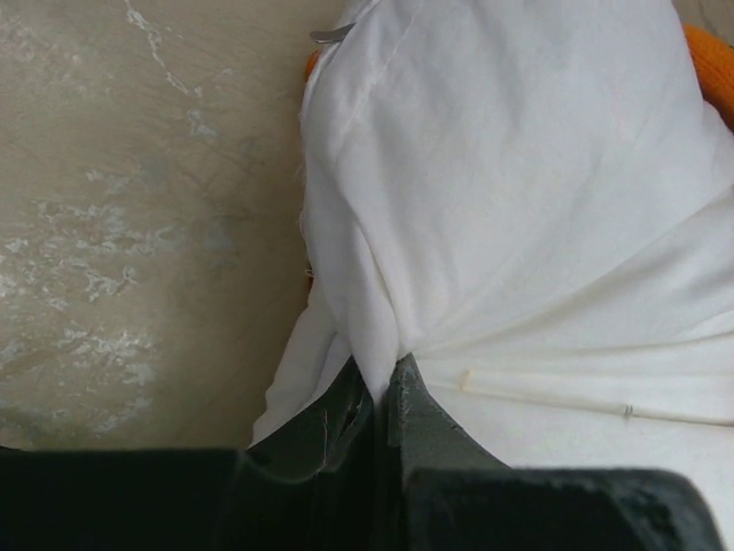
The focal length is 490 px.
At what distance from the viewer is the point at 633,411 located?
15.9 centimetres

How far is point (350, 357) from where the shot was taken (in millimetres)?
131

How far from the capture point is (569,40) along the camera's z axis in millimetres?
134

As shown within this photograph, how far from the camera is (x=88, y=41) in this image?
241 millimetres

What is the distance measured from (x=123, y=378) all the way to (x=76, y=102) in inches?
5.77

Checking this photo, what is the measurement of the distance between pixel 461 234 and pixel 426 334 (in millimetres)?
29

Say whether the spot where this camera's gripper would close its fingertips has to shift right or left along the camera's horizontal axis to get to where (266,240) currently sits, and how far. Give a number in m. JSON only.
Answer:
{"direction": "left", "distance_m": 0.065}

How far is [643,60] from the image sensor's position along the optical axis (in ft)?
0.473

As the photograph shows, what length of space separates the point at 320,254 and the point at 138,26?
0.613 feet

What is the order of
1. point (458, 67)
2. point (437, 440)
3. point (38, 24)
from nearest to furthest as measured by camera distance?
point (437, 440) → point (458, 67) → point (38, 24)

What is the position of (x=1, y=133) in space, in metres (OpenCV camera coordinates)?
(-0.165, -0.064, 0.238)

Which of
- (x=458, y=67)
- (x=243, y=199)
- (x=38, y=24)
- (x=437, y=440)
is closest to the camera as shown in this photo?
(x=437, y=440)

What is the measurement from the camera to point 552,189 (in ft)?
0.452

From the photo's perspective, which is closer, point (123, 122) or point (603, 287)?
point (603, 287)

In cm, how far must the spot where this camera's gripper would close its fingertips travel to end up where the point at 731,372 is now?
13.1

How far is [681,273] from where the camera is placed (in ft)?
0.514

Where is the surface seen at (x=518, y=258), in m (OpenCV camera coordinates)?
(0.044, -0.005, 0.139)

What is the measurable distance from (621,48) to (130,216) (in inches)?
9.41

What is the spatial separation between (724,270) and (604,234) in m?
0.054

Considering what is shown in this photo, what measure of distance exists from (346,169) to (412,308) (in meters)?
0.040

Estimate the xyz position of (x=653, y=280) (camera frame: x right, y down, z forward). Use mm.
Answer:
(95, 2, 155)

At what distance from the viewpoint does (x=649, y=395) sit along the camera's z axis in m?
0.160

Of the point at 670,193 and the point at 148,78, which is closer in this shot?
the point at 670,193

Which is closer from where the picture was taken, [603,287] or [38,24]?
[603,287]

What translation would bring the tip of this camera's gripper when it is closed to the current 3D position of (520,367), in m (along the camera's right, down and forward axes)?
(0.042, 0.002, 0.002)

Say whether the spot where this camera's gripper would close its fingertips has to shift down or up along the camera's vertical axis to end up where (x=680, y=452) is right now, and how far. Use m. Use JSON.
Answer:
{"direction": "down", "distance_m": 0.036}

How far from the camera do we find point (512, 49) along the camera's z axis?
0.428ft
